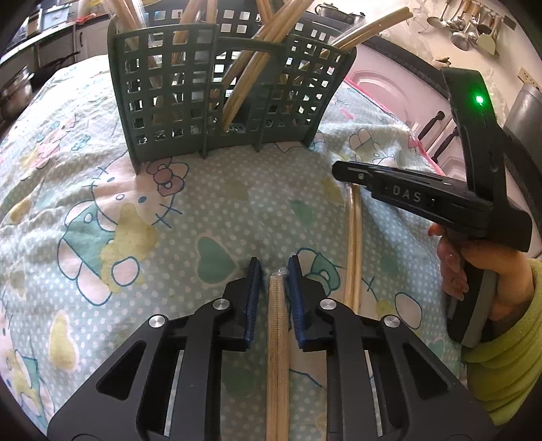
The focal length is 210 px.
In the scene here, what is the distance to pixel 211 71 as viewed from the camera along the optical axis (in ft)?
0.345

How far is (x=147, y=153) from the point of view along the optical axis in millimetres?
137

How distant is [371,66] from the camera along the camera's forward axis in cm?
44.8

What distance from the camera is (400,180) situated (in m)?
0.103

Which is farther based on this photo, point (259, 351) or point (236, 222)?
point (236, 222)

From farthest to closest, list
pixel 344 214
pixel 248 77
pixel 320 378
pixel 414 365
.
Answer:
pixel 344 214 > pixel 248 77 > pixel 320 378 > pixel 414 365

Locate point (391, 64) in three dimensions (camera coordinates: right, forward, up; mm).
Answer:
(334, 387, 419)

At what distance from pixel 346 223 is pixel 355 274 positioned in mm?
42

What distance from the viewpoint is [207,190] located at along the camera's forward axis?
0.463 feet

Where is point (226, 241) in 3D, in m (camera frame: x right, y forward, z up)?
(-0.027, 0.124, -0.015)

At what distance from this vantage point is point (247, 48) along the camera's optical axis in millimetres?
99

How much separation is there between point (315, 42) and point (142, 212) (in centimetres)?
16.7

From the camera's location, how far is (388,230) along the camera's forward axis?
0.166 metres

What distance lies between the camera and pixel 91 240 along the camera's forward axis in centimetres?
9.7

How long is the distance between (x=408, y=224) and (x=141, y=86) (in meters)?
0.248

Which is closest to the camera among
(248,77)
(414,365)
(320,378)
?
(414,365)

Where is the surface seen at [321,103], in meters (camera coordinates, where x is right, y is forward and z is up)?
(0.047, 0.168, 0.103)

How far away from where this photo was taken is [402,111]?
424 millimetres

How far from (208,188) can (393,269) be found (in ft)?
0.510

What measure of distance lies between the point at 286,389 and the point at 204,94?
183 millimetres

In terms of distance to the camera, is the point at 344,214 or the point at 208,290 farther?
the point at 344,214

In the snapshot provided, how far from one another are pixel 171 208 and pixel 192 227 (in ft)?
0.067
